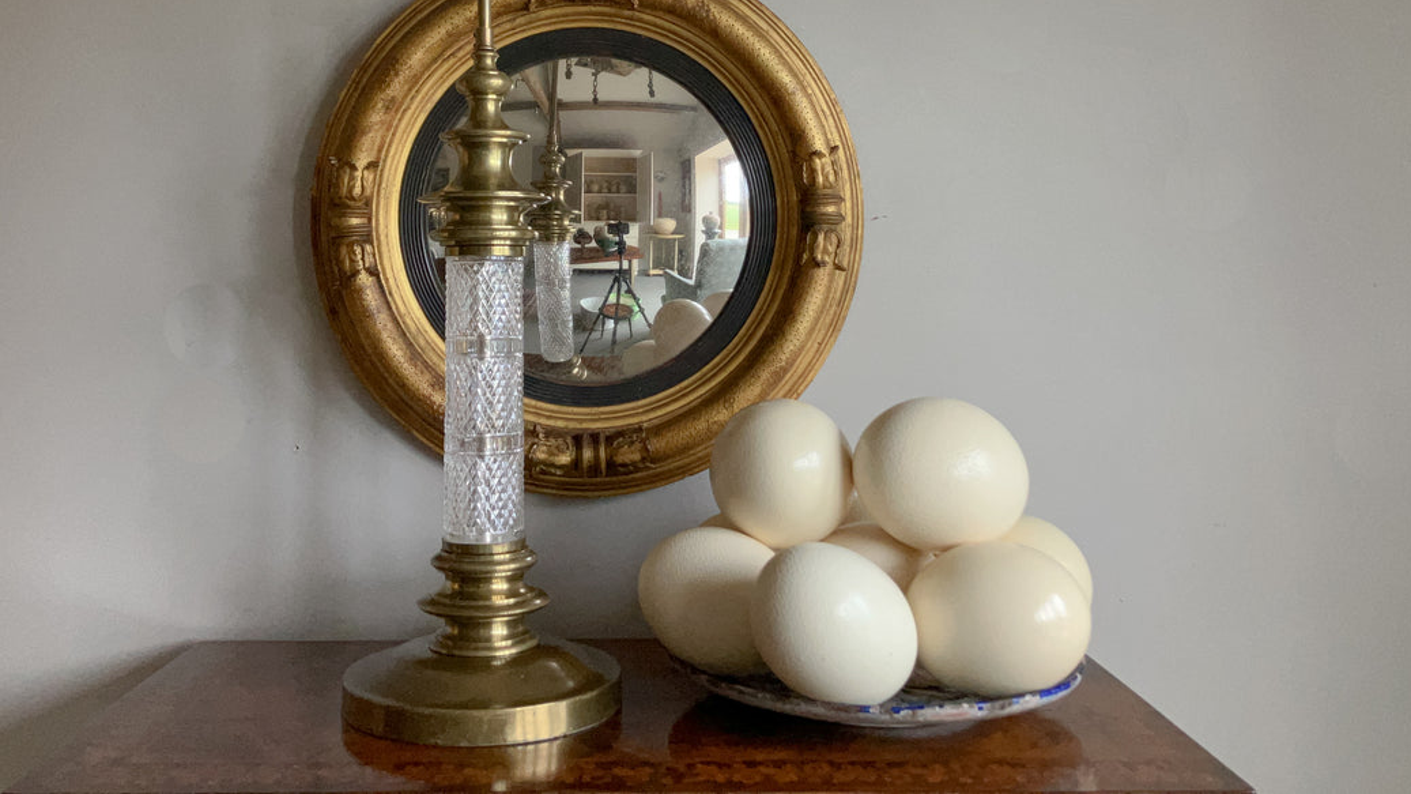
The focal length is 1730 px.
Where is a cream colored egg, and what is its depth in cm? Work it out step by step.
Location: (999, 620)
Opposite edges: (909, 604), (1089, 633)
Apparent span = sqrt((1089 - 909)**2 + (633 - 604)**2) = 182 px
Real span ~ 13.8 cm
Depth = focal length * real span / apparent span = 1730 * 13.8 / 182 = 131.2 cm
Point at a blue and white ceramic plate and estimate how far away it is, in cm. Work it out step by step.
Location: (891, 712)
Opposite edges: (672, 661), (1067, 693)
Apparent span = sqrt((1067 - 672)**2 + (693 - 661)**2) = 396 px
Real span ~ 30.1 cm
Depth = focal length * real span / apparent span = 1730 * 30.1 / 396 = 131.5 cm
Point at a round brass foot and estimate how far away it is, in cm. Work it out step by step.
Location: (479, 693)
Opposite edges: (343, 699), (617, 689)
Apparent span = sqrt((617 - 343)**2 + (699 - 689)**2) = 274 px
Real span ~ 21.6 cm
Depth = focal length * real span / apparent span = 1730 * 21.6 / 274 = 136.4 cm
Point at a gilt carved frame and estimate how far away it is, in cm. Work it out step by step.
Location: (670, 21)
Opposite edges: (321, 158), (860, 247)
Apparent span = sqrt((860 - 321)**2 + (247 - 158)**2) = 546 px
Real span ~ 52.2 cm
Depth = focal length * real span / apparent span = 1730 * 52.2 / 546 = 165.4 cm
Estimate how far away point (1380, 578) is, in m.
1.66
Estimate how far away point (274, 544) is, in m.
1.67
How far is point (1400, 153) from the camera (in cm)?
169.2
